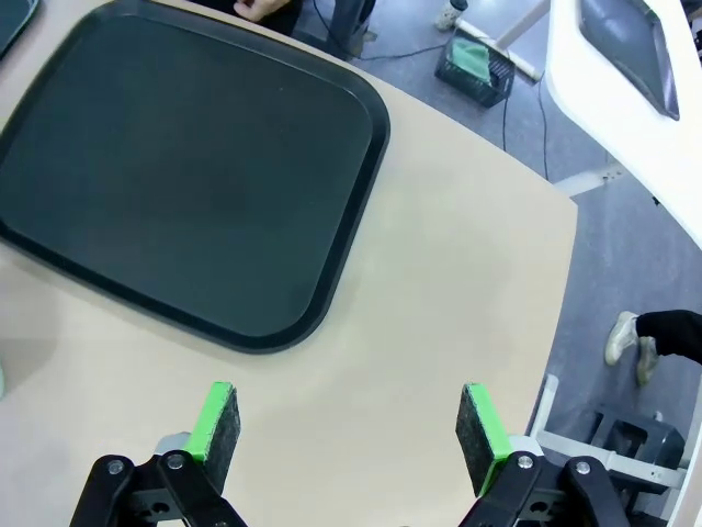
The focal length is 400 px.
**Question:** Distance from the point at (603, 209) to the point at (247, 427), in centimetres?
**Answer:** Measured point to point, the point at (247, 427) and the point at (603, 209) are 188.7 cm apart.

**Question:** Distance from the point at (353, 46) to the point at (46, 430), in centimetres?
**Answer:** Measured point to point, the point at (46, 430) and the point at (353, 46) are 142.3 cm apart.

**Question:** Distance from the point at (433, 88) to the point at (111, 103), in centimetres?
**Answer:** Measured point to point, the point at (111, 103) and the point at (433, 88) are 135.9 cm apart.

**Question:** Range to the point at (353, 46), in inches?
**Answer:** Seen from the camera, the point at (353, 46) lies at a depth of 50.0 in.

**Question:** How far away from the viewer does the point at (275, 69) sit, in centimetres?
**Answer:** The range from the camera to the point at (275, 69) is 33.1 cm.

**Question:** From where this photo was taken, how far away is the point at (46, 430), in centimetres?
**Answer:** In this image, the depth of the point at (46, 430) is roughly 24.4 cm.

